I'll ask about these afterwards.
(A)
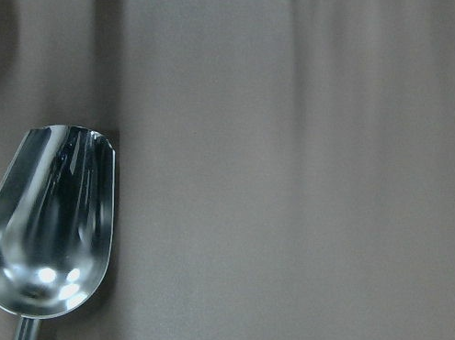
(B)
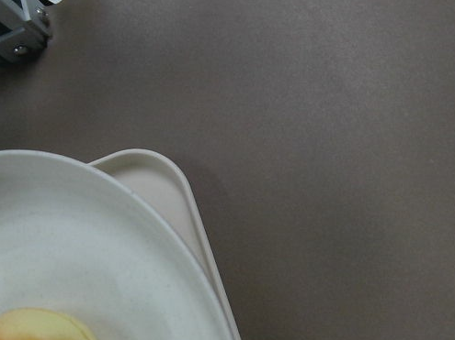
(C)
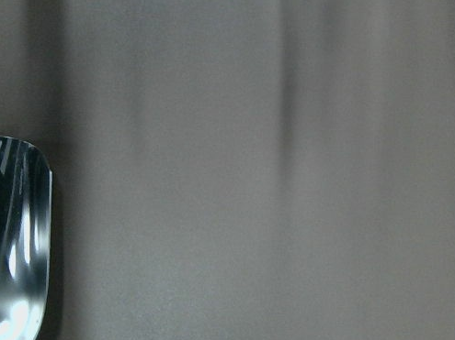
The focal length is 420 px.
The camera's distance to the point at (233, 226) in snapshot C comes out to 0.293m.
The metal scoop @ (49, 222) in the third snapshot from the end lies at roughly 0.320m from the camera.
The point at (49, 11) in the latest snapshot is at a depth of 0.264m.
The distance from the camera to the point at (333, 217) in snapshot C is 0.303m.
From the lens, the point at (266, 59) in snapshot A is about 0.357m away.
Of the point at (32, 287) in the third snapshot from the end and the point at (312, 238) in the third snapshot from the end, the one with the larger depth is the point at (312, 238) in the third snapshot from the end.
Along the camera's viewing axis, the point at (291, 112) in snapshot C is 0.292m out.
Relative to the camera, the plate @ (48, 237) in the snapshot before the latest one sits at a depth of 0.196m.
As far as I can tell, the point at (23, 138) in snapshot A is 0.340m from the camera.
